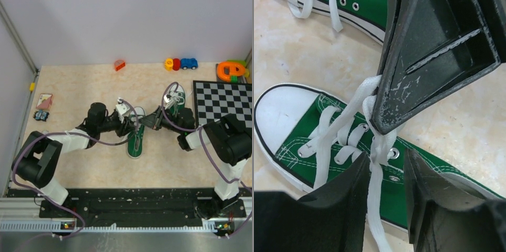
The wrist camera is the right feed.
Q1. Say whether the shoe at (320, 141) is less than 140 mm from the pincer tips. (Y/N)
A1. Y.

